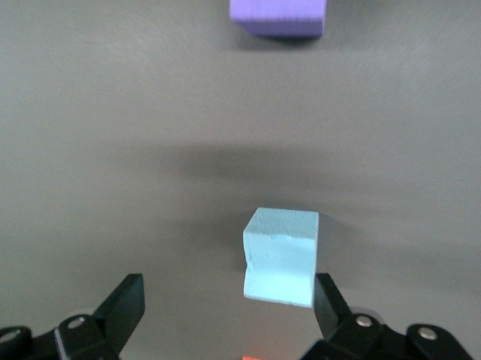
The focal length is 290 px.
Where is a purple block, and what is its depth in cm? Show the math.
Position in the image: (277, 16)
Edges: (231, 19), (325, 19)
Span in pixels = 325 - 231 = 94 px
True span: about 6.2 cm
Distance from the camera = focal length * true span / span in pixels = 290 * 6.2 / 94 = 19.1 cm
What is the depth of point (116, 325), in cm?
12.1
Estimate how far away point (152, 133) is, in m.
0.300
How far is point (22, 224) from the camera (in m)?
0.387
